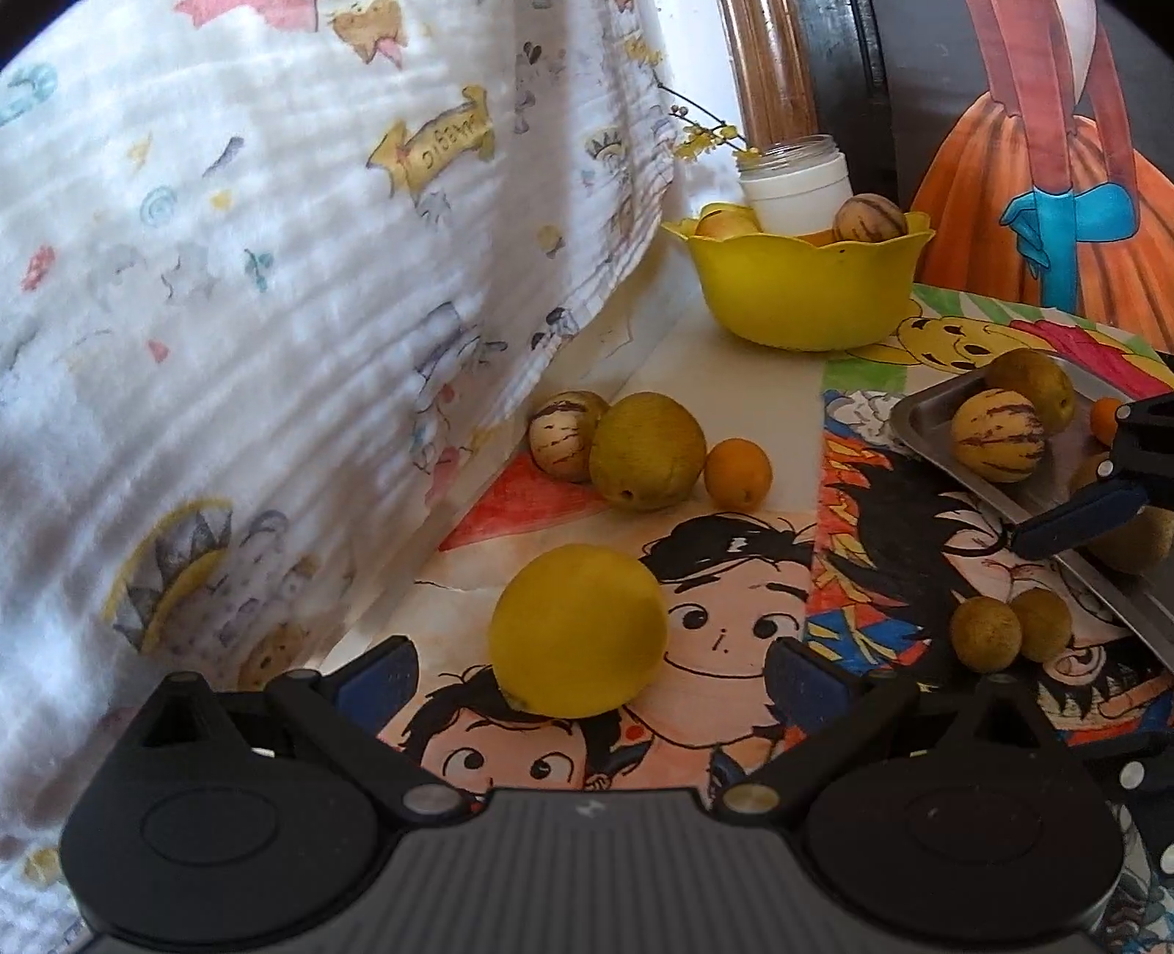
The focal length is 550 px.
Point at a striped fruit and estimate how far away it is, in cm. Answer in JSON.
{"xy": [562, 445], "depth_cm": 26.8}
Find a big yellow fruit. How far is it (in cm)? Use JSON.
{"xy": [580, 632], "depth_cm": 15.6}
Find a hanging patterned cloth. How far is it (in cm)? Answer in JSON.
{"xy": [294, 257], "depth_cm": 9.8}
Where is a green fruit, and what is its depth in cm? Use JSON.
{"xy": [645, 452], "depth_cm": 23.6}
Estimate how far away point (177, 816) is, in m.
0.04
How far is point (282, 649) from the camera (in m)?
0.12
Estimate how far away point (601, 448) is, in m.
0.24
